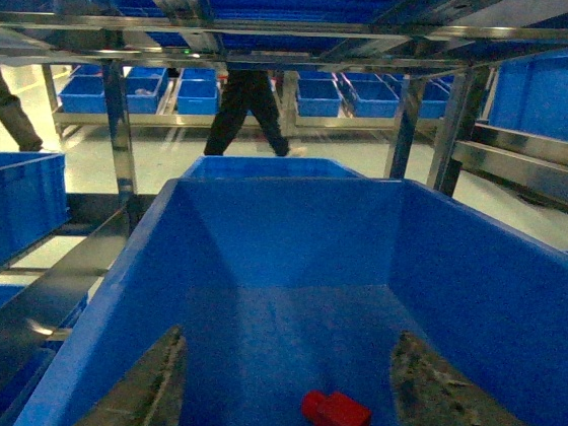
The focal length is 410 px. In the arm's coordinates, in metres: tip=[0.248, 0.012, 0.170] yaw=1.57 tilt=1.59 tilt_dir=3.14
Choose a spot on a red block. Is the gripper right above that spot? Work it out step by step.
Red block: pixel (337, 418)
Where the gripper would land: below the image
Offset right in the image ≈ 0.067 m
Offset up in the image ≈ 0.151 m
Image right, in the arm's axes = (cos(yaw), sin(yaw)) = (cos(1.57), sin(1.57)) = (0.001, 1.000)
Image up, in the arm's axes = (-sin(yaw), cos(yaw)) = (-1.000, 0.001)
Move = offset right × image right + offset up × image up = 0.067 × (0.001, 1.000) + 0.151 × (-1.000, 0.001) = (-0.151, 0.067) m
New position = tip + move = (0.248, 0.012) + (-0.151, 0.067) = (0.097, 0.079) m
Distance to move = √((-0.151)² + 0.067²) = 0.165 m
Lined up (within 0.02 m)? 0.165 ≥ 0.02, so no
